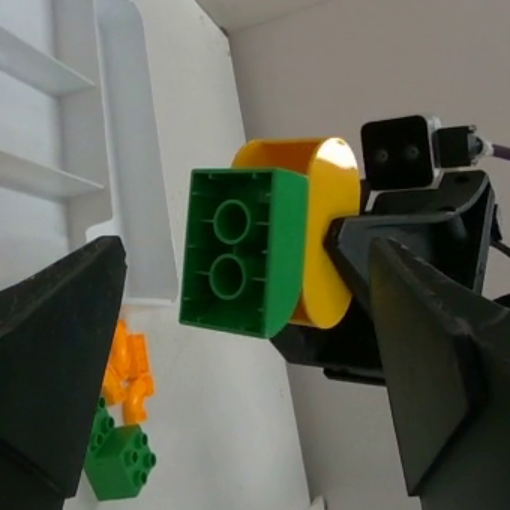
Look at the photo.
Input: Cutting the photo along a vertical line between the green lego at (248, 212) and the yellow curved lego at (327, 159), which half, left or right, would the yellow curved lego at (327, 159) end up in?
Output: right
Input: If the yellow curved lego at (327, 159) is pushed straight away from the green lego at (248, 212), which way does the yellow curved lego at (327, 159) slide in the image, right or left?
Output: right
